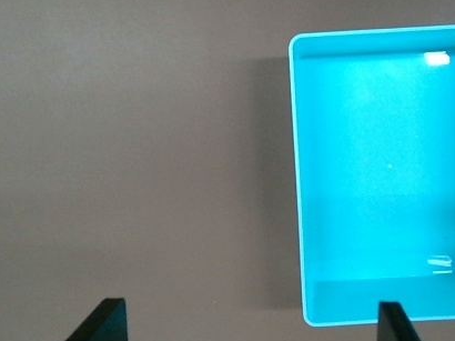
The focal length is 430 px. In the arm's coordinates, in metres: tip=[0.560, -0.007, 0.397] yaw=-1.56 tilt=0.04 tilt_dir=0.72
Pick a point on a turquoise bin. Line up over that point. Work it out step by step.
Turquoise bin: pixel (406, 113)
Where the gripper would land: (282, 175)
Offset right in the image ≈ 0.159 m
Offset up in the image ≈ 0.078 m
Image right, in the arm's axes = (cos(yaw), sin(yaw)) = (cos(-1.56), sin(-1.56)) = (0.011, -1.000)
Image up, in the arm's axes = (-sin(yaw), cos(yaw)) = (1.000, 0.011)
Move = offset right × image right + offset up × image up = 0.159 × (0.011, -1.000) + 0.078 × (1.000, 0.011) = (0.080, -0.158) m
New position = tip + move = (0.560, -0.007) + (0.080, -0.158) = (0.640, -0.165) m
Length of the move = √(0.080² + (-0.158)²) = 0.177 m
Lined up before the move (within 0.02 m)? 0.177 ≥ 0.02, so no
